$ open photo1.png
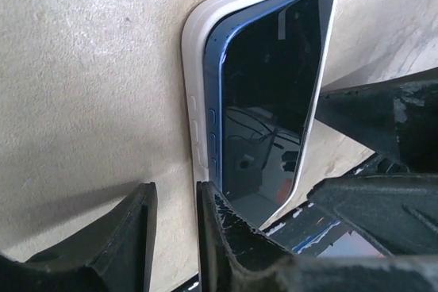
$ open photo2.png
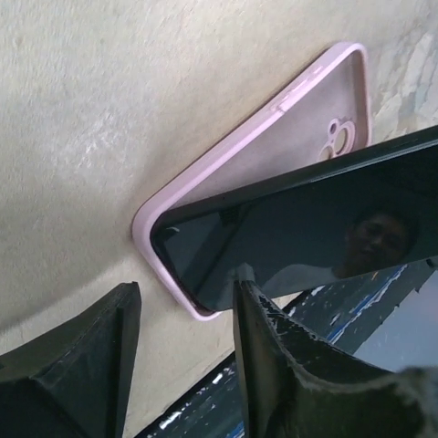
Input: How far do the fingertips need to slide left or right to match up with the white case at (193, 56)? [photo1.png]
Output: Right: 0.3 in.
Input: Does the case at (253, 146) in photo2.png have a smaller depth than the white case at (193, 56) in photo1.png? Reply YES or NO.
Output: NO.
